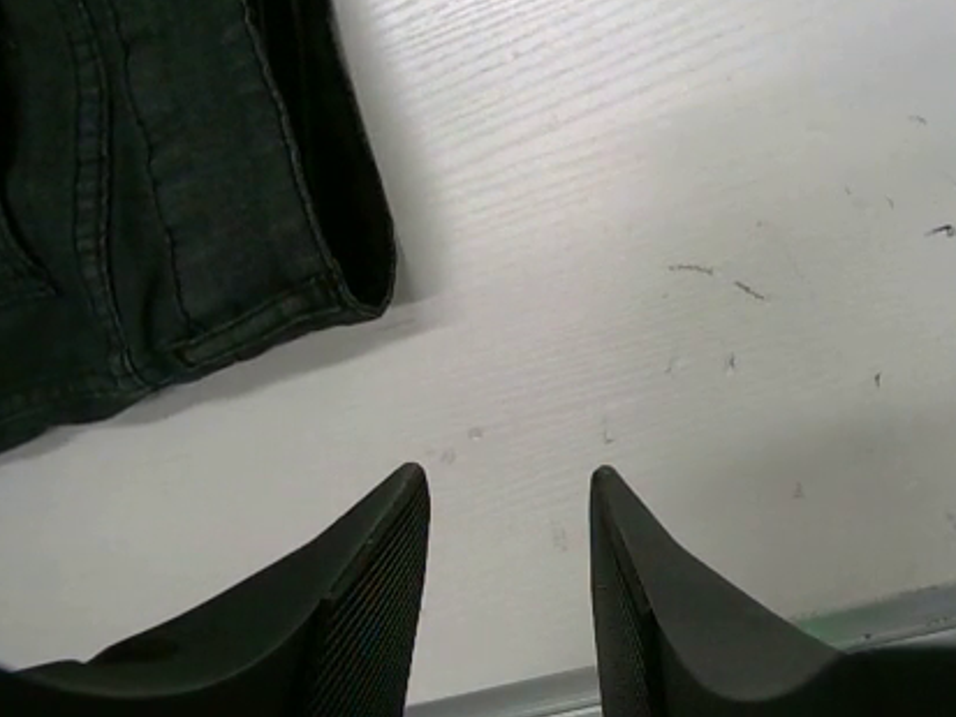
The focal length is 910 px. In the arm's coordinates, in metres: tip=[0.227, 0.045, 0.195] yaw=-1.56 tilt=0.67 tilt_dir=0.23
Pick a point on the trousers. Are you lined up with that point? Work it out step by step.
Trousers: at (12, 207)
Going straight down, the gripper lands at: (614, 309)
Offset right in the image ~ -0.194 m
Offset up in the image ~ 0.036 m
Image right, in the arm's axes = (cos(yaw), sin(yaw)) = (cos(-1.56), sin(-1.56)) = (0.011, -1.000)
Image up, in the arm's axes = (-sin(yaw), cos(yaw)) = (1.000, 0.011)
Move = offset right * image right + offset up * image up = -0.194 * (0.011, -1.000) + 0.036 * (1.000, 0.011) = (0.034, 0.194) m
Goal = tip + move = (0.227, 0.045) + (0.034, 0.194) = (0.261, 0.239) m
Distance to move = sqrt(0.034**2 + 0.194**2) = 0.197 m
Lined up (within 0.02 m)? 0.197 >= 0.02, so no
